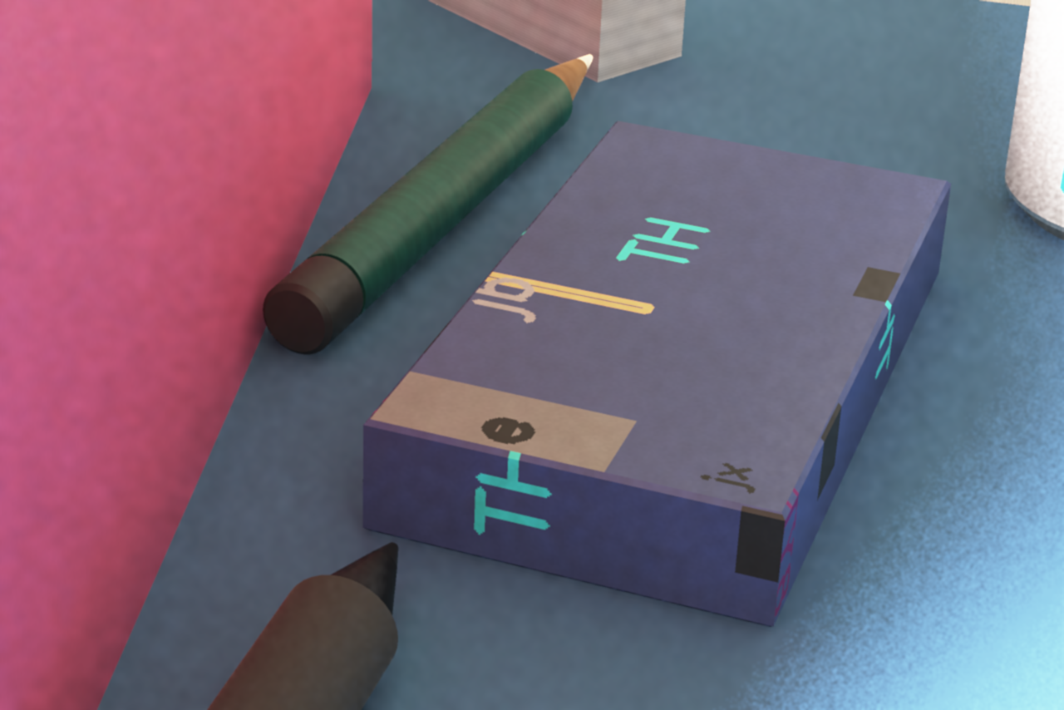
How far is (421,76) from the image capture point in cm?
53.0

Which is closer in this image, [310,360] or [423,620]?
[423,620]

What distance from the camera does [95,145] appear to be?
11.95 inches

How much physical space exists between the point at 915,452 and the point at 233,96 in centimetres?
12.9

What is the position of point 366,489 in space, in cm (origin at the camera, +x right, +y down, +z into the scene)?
(-2.6, 2.1, 36.7)

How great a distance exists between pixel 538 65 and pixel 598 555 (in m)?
0.205

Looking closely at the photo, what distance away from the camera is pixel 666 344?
38.5 cm

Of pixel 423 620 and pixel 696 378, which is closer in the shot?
pixel 423 620

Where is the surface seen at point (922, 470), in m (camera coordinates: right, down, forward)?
(0.065, 0.019, 0.393)

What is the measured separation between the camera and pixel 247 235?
1.324ft

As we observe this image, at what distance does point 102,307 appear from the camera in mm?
314

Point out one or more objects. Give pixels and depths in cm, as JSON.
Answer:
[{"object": "marker", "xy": [419, 209], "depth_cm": 44.3}]

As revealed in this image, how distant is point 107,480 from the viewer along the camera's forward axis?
32.5 centimetres

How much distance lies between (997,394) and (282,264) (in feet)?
0.435

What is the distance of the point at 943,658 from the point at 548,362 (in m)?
0.079

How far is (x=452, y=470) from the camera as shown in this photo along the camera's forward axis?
359mm

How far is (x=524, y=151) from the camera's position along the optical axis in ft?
1.576
